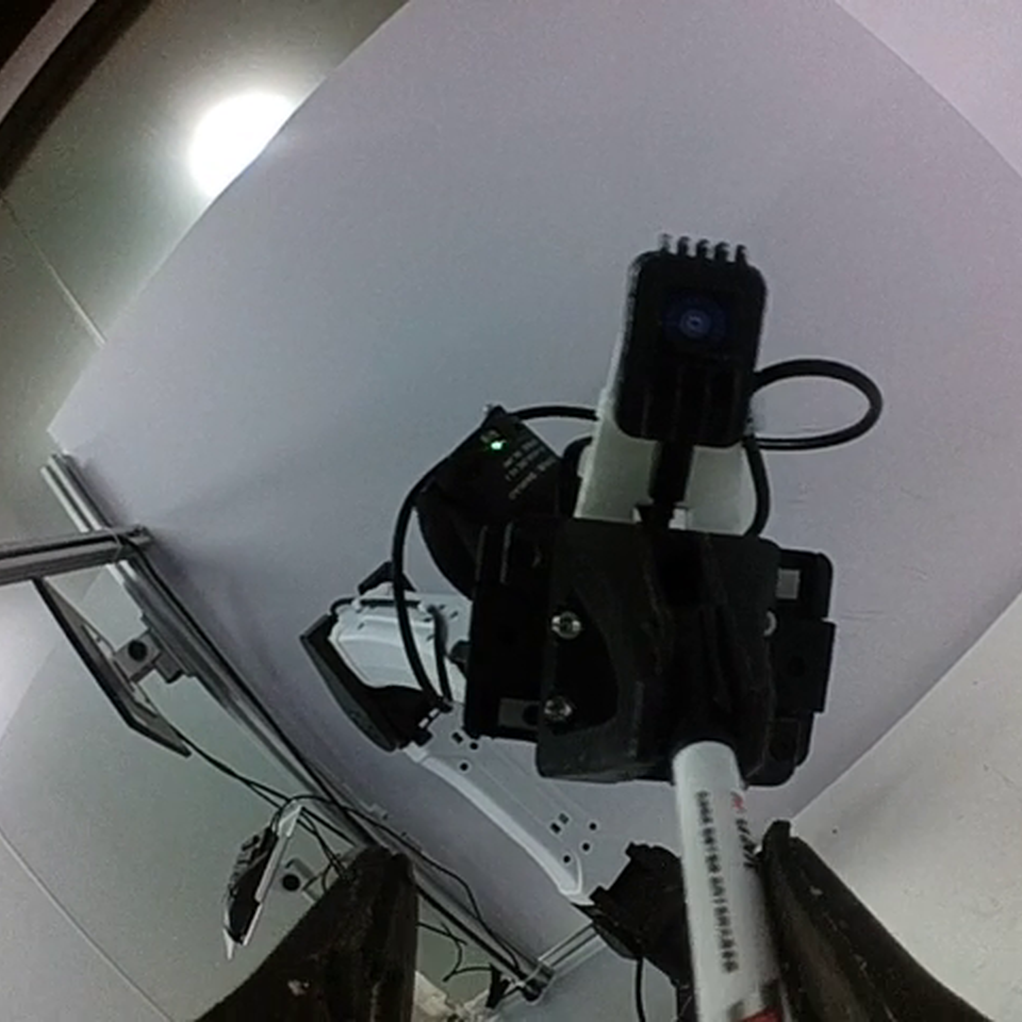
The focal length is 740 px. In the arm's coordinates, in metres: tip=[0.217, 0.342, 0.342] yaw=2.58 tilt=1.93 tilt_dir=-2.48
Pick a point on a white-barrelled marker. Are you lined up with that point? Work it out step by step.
White-barrelled marker: pixel (718, 852)
Going straight down, the gripper lands: below the image
Gap right in the image ≈ 0.016 m
Gap up in the image ≈ -0.009 m (as if seen from straight overhead; perspective puts the point's pixel above the landing spot)
Image right, in the arm's axes = (cos(yaw), sin(yaw)) = (cos(2.58), sin(2.58)) = (-0.846, 0.533)
Image up, in the arm's axes = (-sin(yaw), cos(yaw)) = (-0.533, -0.846)
Move = gap right · image right + gap up · image up = 0.016 · (-0.846, 0.533) + (-0.009) · (-0.533, -0.846) = (-0.009, 0.016) m
Goal = tip + move = (0.217, 0.342) + (-0.009, 0.016) = (0.208, 0.358) m
Length of the move = √((-0.009)² + 0.016²) = 0.018 m
Lined up (within 0.02 m)? 0.018 < 0.02, so yes
